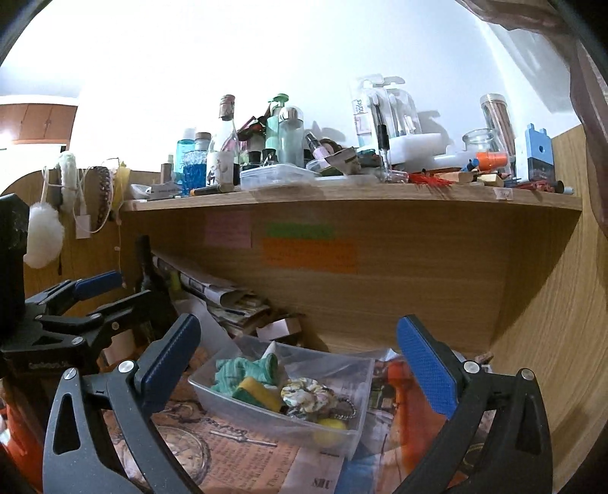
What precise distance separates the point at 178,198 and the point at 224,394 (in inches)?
11.71

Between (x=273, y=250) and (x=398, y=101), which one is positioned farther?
(x=273, y=250)

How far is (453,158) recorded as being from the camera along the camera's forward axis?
0.20 meters

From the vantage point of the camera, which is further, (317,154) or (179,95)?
(179,95)

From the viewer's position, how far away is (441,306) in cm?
38.4

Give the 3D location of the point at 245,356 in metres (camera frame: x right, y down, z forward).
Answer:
(-0.108, 0.213, 0.441)

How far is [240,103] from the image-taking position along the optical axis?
20.20 inches

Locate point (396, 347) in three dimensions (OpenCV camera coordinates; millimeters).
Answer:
(204, 199, 432)

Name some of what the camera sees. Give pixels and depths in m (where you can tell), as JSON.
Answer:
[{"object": "green striped cloth", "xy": [243, 371]}, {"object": "wooden shelf", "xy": [342, 198], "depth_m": 0.220}, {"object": "yellow-green sponge", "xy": [258, 391], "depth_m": 0.266}, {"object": "yellow ball", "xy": [329, 431], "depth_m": 0.216}, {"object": "clear plastic box", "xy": [243, 410]}, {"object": "floral scrunchie", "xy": [306, 397], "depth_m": 0.264}]

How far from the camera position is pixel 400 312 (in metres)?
0.42

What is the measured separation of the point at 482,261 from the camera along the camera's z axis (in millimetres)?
338

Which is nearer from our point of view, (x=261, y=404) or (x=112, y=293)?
(x=261, y=404)

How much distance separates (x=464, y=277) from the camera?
1.174 feet

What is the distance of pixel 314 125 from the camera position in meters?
0.45

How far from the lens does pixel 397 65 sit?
1.143 ft

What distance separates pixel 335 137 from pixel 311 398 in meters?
0.46

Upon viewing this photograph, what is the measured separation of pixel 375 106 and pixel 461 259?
31.4 cm

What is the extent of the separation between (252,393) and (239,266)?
33.6cm
